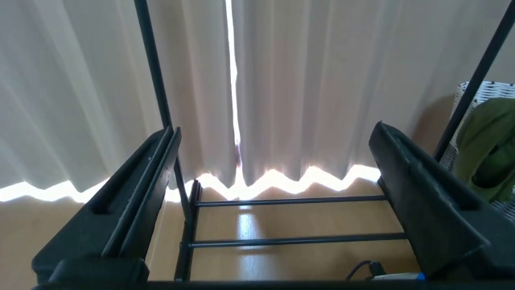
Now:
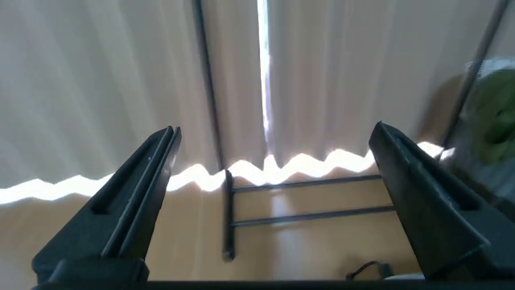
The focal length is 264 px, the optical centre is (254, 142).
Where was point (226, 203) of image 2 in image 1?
[188, 219]
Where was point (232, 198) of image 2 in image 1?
[195, 213]
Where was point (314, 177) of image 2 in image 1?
[290, 194]
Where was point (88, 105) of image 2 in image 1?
[33, 105]
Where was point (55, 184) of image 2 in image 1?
[3, 187]
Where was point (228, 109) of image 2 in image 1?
[196, 117]
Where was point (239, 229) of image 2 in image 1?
[198, 252]
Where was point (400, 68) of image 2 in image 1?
[389, 81]
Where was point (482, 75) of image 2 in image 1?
[478, 100]
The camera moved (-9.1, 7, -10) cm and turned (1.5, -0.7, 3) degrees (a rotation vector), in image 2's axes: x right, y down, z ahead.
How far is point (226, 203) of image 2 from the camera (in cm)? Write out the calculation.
Match in image 1: (188, 219)
Lens distortion: small
With the camera's turn undone = (188, 219) rotated by (-1.5, 0.7, -3) degrees = (195, 230)
Shift in x = 195 − 226 = -31 px
Pixels from centre = 195 − 254 = -59 px
Depth = (focal length × move right − pixels from centre × move ahead) / shift = (264 × (-9.1) − (-59) × (-10)) / (-31) = (-2402.4 − 590) / (-31) = -2992.4 / (-31) = 96.5 cm
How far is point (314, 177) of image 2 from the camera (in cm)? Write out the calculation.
Match in image 1: (290, 194)
Lens distortion: small
With the camera's turn undone = (290, 194) rotated by (-1.5, 0.7, -3) degrees = (296, 199)
Shift in y = 199 − 177 = 22 px
Pixels from centre = 199 − 142 = 57 px
Depth = (focal length × move down − pixels from centre × move ahead) / shift = (264 × 7 − 57 × (-10)) / 22 = (1848 − (-570)) / 22 = 2418 / 22 = 109.9 cm
